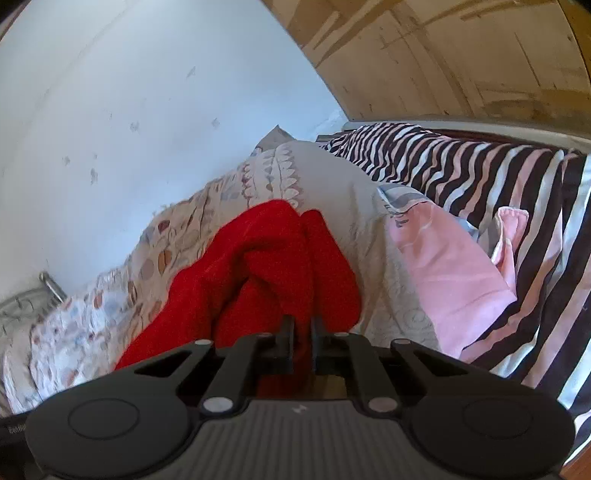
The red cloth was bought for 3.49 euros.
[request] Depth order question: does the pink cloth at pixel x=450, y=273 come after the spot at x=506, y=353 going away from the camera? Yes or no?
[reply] yes
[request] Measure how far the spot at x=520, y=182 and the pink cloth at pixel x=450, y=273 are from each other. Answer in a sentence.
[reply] The Euclidean distance from the spot at x=520, y=182 to the pink cloth at pixel x=450, y=273 measures 116 millimetres.
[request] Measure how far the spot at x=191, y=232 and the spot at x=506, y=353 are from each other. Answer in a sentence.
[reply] A straight line from the spot at x=191, y=232 to the spot at x=506, y=353 would be 633 millimetres long.
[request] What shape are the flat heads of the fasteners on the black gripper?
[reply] The fastener heads are round.
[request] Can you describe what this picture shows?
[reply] A black gripper reaches towards a heap of fabrics, with patterned and striped cloth lying beside a pale wall.
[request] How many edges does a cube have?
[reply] A cube has twelve edges.
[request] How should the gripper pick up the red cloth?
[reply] Pinch a raised fold and lift gently.
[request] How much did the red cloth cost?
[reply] The red cloth cost 3.49 euros.
